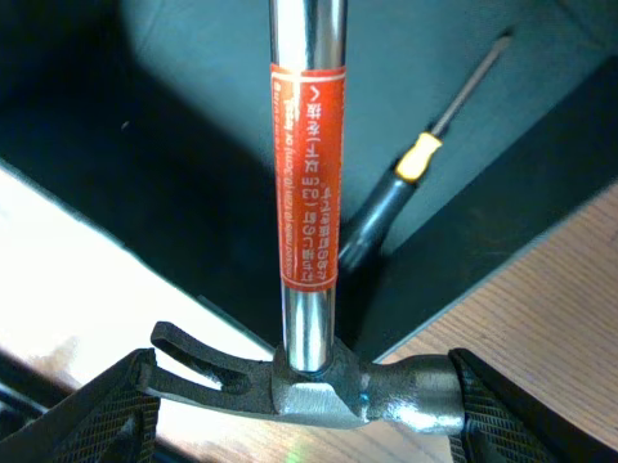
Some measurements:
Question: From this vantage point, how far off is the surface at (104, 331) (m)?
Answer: 0.309 meters

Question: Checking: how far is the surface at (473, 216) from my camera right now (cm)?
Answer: 19.0 centimeters

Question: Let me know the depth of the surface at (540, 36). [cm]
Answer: 18.4 centimeters

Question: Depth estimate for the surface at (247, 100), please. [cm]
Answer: 21.3 centimeters

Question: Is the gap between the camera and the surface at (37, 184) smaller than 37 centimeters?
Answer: yes

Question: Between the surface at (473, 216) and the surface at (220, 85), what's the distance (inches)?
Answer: 5.5 inches

